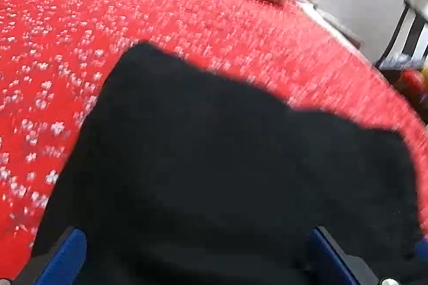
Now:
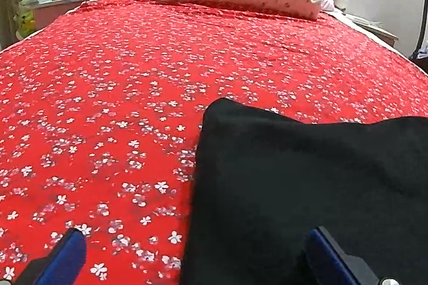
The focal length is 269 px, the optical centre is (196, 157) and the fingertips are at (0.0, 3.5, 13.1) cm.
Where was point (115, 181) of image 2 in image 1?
[16, 117]
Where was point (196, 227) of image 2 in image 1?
[67, 166]
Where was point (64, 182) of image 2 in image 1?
out of view
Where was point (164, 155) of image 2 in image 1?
[71, 99]
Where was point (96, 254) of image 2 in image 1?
out of view
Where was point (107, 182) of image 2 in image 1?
[9, 118]
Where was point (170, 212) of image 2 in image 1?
[57, 152]
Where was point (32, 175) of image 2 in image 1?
out of view
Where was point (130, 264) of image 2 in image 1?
[1, 195]
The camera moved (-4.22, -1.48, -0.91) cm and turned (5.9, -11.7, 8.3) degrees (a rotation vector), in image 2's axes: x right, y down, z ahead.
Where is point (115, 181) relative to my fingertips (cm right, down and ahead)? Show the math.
Match in image 1: (16, 117)
Lens distortion: too large to triangulate
Depth by eye ≈ 22.6 cm
Right of the camera ≈ -7.1 cm
Down from the camera ≈ 2.1 cm
Offset = (right, down, depth) - fingertips = (-7.1, 2.1, 22.6) - (0.0, 3.5, 13.1) = (-7.1, -1.4, 9.5) cm
If I closed now, would that point be between the fingertips? no
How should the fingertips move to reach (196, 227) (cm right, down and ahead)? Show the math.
Match in image 1: (67, 166)
Lens distortion: too large to triangulate
Depth by eye ≈ 16.4 cm
Right of the camera = (x - centre x) · depth / focal length = (196 - 196) · 16.4 / 269 = 0.0 cm
Down from the camera = (y - centre y) · depth / focal length = (227 - 157) · 16.4 / 269 = 4.3 cm
Offset = (right, down, depth) - fingertips = (0.0, 4.3, 16.4) - (0.0, 3.5, 13.1) = (0.0, 0.8, 3.3) cm
If I closed now, would that point be between the fingertips? no
